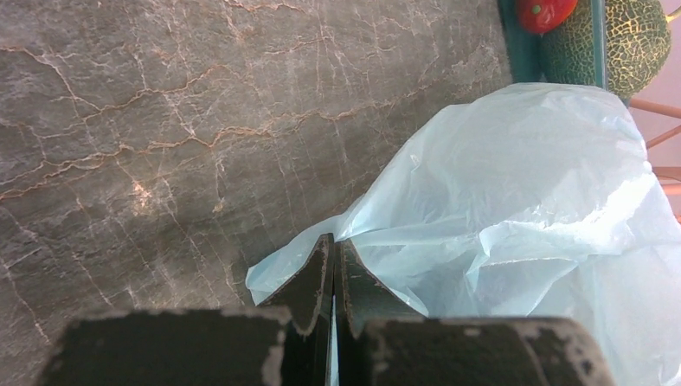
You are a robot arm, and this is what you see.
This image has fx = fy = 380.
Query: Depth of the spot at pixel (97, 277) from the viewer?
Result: About 0.127 metres
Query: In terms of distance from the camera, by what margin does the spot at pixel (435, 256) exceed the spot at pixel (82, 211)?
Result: About 0.049 metres
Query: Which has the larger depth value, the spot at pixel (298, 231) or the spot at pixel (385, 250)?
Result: The spot at pixel (298, 231)
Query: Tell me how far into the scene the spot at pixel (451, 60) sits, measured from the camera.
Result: About 0.294 metres
